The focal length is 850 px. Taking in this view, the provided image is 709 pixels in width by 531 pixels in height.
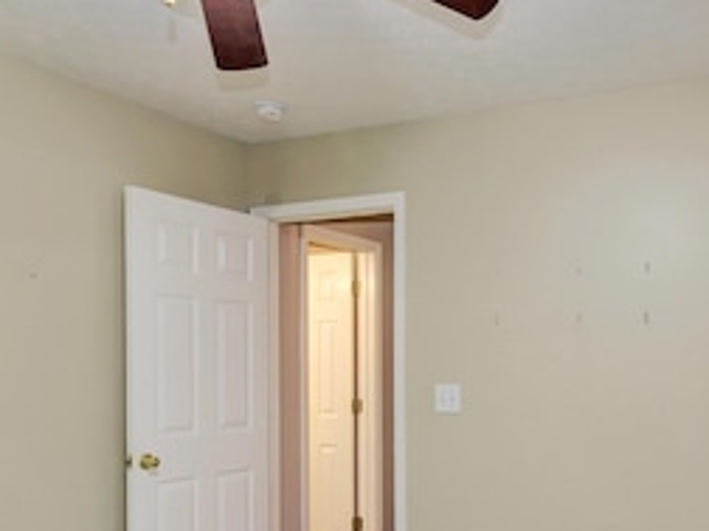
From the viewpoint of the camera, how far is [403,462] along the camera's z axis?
3.62m

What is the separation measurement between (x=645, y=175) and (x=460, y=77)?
78 centimetres

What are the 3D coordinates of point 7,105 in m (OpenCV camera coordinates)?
(-1.12, -0.51, 3.31)

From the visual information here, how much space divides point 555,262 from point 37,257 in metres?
1.87

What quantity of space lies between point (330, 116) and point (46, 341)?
1.41m

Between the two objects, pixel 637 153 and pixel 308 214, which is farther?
pixel 308 214

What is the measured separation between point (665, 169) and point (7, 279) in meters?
2.35

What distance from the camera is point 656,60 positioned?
293 cm

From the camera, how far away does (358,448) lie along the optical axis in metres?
5.08

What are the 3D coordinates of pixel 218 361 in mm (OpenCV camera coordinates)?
(-553, 423, 3835)

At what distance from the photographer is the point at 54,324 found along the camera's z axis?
338 centimetres

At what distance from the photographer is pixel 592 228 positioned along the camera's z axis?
3246 mm

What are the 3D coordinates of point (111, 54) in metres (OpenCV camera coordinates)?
(-0.77, -0.68, 3.23)

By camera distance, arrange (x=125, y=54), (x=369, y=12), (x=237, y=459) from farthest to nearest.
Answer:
(x=237, y=459), (x=125, y=54), (x=369, y=12)

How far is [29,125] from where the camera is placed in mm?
3377

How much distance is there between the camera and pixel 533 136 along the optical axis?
3437 mm

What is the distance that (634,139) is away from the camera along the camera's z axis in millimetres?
3183

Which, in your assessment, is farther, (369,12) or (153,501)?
(153,501)

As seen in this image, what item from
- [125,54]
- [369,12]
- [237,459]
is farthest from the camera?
[237,459]

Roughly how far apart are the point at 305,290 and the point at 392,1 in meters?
2.10

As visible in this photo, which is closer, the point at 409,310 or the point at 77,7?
the point at 77,7

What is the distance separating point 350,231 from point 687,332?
8.03 ft

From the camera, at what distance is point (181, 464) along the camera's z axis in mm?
3631
